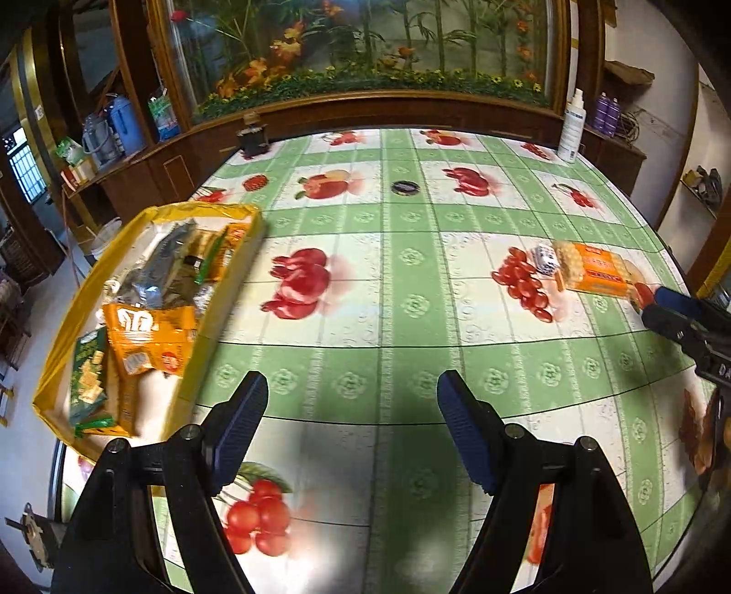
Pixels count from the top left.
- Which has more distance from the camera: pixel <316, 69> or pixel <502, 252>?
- pixel <316, 69>
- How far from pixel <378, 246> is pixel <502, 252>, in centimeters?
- roughly 12.9 centimeters
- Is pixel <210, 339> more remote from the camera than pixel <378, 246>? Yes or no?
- no
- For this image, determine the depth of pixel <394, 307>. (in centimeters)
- roughly 22.6 centimeters
